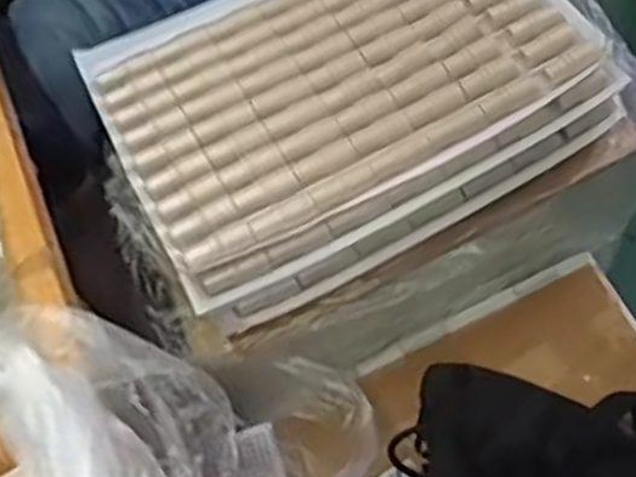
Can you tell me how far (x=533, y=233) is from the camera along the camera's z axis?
34.42 inches

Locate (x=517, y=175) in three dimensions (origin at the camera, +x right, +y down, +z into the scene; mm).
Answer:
(196, -61, 849)

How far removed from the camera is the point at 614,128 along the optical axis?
0.872 metres

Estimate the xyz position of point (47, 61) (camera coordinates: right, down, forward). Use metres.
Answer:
(-0.269, -0.184, 0.965)

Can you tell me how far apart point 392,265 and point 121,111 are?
291mm

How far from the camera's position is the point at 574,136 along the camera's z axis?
85.0cm

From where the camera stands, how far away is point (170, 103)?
2.834 feet

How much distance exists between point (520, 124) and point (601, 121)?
0.341 ft

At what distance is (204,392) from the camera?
60.3 cm

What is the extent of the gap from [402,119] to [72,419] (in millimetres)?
390

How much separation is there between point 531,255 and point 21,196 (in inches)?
20.52

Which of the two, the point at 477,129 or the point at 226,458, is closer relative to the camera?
the point at 226,458

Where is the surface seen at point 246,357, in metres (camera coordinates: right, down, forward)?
(-0.061, 0.108, 0.855)

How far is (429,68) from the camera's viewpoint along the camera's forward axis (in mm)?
826

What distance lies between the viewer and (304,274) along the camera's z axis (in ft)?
2.704

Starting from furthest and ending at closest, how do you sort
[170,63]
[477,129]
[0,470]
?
[170,63] → [477,129] → [0,470]

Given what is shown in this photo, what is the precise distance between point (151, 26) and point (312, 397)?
0.418m

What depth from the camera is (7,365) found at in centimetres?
57.5

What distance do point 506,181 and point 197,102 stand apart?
304 mm

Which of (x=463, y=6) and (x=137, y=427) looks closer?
(x=137, y=427)

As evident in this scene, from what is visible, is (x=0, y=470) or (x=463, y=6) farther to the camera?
(x=463, y=6)

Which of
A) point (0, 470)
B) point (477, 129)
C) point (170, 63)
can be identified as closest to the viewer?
point (0, 470)

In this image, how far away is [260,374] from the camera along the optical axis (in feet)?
2.815
